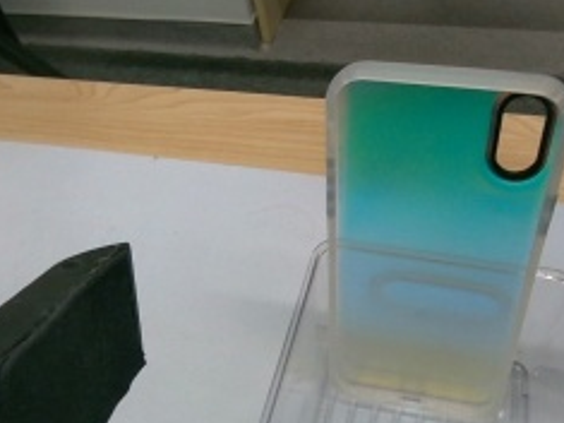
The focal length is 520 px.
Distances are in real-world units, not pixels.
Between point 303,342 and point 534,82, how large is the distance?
0.539ft

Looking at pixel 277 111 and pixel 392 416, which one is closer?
pixel 392 416

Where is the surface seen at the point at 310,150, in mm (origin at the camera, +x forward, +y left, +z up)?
(370, -21, 43)

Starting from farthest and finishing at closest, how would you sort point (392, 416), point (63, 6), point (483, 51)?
point (63, 6) > point (483, 51) > point (392, 416)

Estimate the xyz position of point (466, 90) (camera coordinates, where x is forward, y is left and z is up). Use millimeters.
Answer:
(151, -55, 36)

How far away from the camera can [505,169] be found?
6.41 inches

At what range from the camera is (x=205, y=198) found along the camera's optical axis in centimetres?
33.1

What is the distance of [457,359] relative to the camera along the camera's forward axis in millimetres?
207

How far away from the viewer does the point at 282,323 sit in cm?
26.7

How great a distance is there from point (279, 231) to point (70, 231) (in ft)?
0.43

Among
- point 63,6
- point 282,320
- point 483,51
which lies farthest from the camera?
point 63,6

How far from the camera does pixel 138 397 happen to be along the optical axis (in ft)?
0.83

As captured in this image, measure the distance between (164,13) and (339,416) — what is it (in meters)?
1.53

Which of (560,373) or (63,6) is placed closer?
(560,373)

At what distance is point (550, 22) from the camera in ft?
4.73

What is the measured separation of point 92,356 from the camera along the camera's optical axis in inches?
2.87

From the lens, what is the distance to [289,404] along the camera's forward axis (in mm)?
239

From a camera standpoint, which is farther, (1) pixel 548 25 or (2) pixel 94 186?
(1) pixel 548 25

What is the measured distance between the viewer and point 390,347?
0.712ft

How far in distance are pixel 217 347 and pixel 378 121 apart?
0.15 meters

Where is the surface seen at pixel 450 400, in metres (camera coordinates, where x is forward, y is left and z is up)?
(0.221, -0.074, -0.083)

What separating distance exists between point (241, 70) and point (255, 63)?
0.157 feet

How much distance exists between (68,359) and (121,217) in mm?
273
